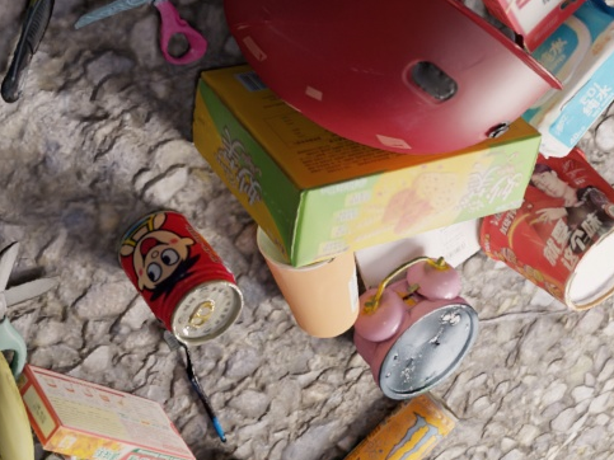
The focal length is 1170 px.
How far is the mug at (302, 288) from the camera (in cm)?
99.5
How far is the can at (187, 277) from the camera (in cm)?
89.4
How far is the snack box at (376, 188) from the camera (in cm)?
86.3
